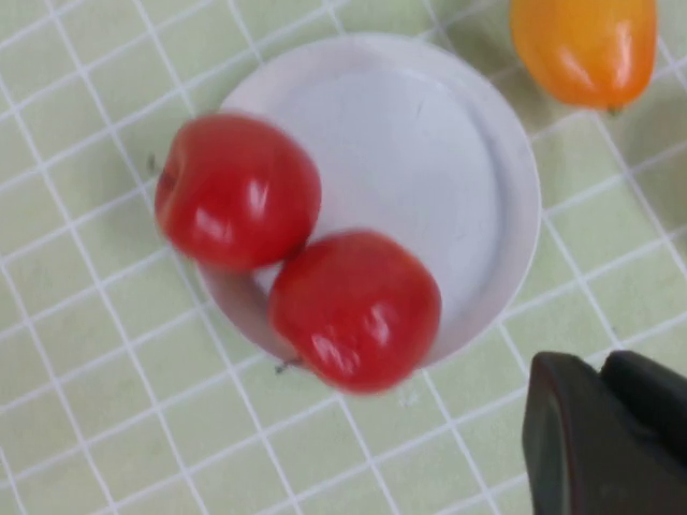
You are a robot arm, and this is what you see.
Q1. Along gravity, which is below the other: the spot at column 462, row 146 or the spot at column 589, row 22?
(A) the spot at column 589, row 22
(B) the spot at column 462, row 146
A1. B

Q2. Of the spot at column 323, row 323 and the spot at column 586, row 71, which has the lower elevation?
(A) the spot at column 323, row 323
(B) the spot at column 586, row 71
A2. B

